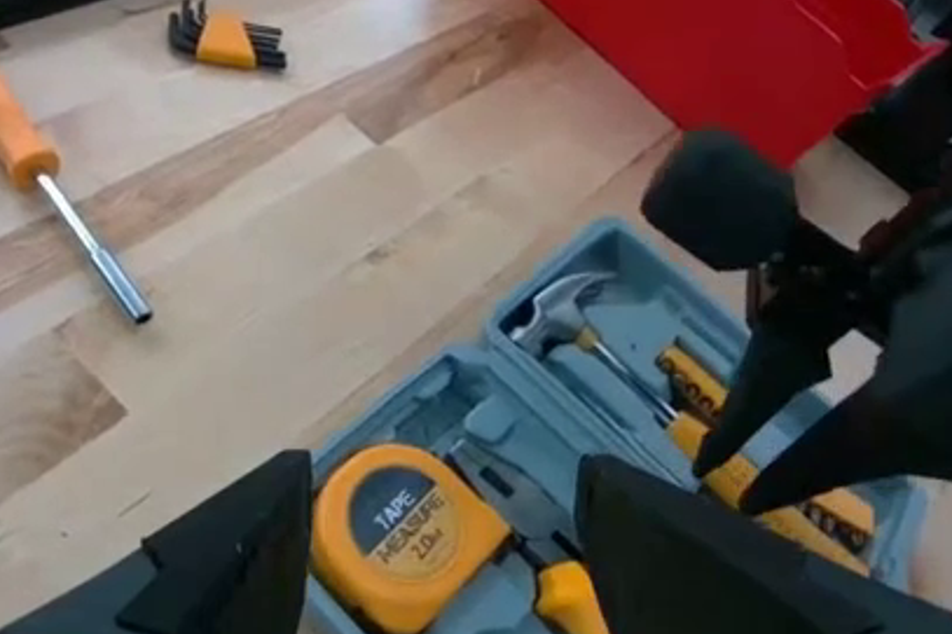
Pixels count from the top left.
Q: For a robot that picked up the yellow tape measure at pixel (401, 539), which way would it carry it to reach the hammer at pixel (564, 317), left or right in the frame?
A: Right.
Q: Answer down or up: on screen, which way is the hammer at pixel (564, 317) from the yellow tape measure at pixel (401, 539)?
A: Up.
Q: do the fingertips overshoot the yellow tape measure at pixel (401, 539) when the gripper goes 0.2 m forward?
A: Yes.
